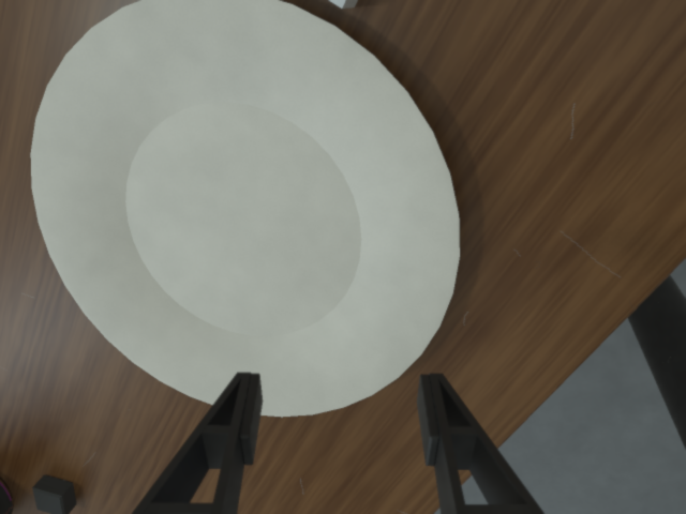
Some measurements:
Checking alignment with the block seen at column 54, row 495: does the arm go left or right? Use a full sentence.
In this image, the block seen at column 54, row 495 sits on the gripper's left.
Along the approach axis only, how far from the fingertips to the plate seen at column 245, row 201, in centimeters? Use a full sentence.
Counting only the direction the gripper points, the plate seen at column 245, row 201 is ahead of the jaw tips by 15.3 cm.
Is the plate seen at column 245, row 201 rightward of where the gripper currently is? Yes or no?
no
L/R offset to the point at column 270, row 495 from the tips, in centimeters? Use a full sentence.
The left-right offset of the point at column 270, row 495 with respect to the end effector is 5.1 cm to the left.
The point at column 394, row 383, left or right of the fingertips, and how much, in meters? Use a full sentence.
The lateral offset of the point at column 394, row 383 from the gripper fingertips is 0.031 m to the right.
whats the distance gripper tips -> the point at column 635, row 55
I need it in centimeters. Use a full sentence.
The gap from the gripper tips to the point at column 635, row 55 is around 18.6 cm.
